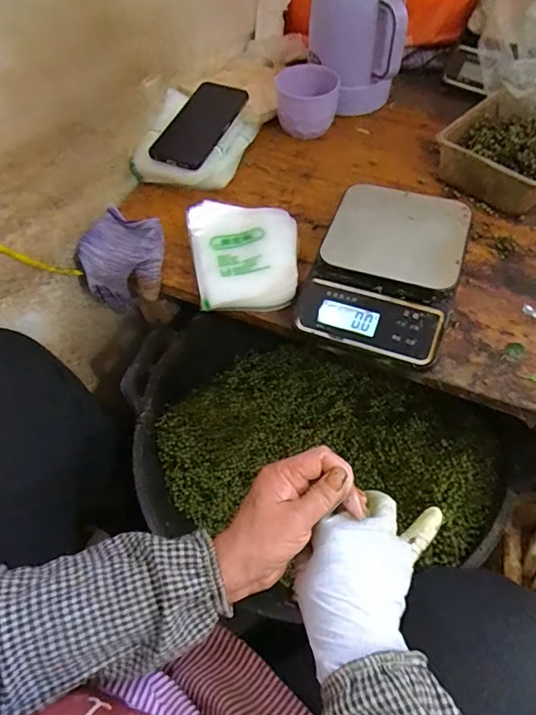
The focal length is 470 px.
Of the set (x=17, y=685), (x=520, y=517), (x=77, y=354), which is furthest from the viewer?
(x=77, y=354)

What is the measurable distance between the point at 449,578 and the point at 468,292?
1.000ft

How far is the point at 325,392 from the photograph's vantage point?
2.340 ft

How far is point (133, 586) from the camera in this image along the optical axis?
311mm

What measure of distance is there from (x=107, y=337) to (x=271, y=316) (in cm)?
30.9

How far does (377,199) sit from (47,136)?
378 millimetres

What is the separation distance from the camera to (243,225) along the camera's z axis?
1.906ft

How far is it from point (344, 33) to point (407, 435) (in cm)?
61.0

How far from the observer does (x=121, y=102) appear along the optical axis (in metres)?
0.60

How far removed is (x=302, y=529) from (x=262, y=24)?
945 mm

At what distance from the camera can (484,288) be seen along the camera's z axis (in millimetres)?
540

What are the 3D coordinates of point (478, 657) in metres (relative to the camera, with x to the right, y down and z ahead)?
(0.162, 0.230, 0.358)

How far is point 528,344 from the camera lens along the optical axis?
0.49m

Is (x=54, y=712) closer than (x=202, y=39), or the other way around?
(x=54, y=712)

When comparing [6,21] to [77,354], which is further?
[77,354]

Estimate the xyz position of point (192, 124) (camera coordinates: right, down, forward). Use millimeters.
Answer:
(-106, -330, 659)

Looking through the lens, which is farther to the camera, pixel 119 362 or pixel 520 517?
pixel 119 362

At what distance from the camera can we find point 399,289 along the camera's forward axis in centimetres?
49.1

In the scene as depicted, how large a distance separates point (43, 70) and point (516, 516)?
68.8 centimetres

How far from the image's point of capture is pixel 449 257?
0.49 meters

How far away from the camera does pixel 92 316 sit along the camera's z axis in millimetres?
667

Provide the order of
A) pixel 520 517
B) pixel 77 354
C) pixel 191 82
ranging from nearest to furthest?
1. pixel 520 517
2. pixel 77 354
3. pixel 191 82

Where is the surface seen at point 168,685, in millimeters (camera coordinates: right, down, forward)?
(-82, 269, 382)
